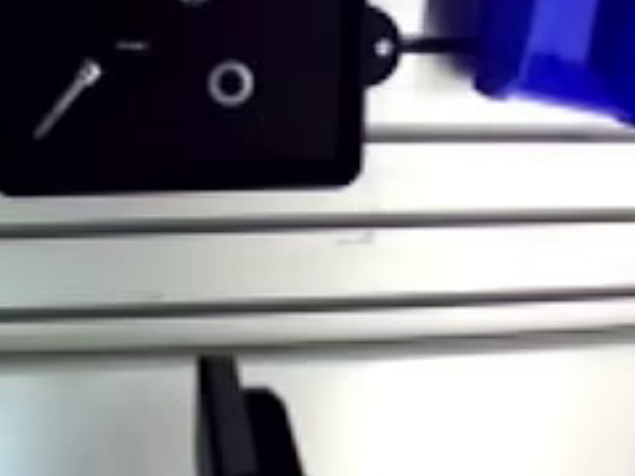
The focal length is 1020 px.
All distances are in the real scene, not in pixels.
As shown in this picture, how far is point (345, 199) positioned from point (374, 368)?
0.103 metres

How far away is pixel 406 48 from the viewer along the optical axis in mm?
551

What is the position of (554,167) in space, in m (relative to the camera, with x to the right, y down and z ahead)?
(0.140, -0.041, 0.586)

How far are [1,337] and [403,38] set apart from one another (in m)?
0.282

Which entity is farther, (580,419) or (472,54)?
(580,419)

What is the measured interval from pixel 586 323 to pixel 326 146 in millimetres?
208

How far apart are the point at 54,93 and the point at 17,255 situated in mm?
96

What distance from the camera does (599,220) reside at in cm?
60.5

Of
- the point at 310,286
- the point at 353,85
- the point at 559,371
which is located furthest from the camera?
the point at 559,371

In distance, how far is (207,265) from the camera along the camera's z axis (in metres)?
0.568

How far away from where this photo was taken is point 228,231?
1.854 ft

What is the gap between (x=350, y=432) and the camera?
0.598 metres

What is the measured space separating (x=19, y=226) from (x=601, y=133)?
0.342m

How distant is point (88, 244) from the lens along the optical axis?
55.2 centimetres

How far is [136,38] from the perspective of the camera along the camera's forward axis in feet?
1.693

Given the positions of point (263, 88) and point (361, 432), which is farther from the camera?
point (361, 432)

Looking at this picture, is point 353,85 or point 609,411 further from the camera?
point 609,411

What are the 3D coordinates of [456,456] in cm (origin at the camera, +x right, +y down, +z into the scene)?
(9.0, 13.6, 62.7)

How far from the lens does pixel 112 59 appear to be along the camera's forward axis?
518mm

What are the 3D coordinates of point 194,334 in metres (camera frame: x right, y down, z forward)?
(-0.071, 0.056, 0.581)

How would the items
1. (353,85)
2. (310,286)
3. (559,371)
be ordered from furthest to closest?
(559,371)
(310,286)
(353,85)

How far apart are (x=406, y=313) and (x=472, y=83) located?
0.469ft

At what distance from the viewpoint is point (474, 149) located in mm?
574
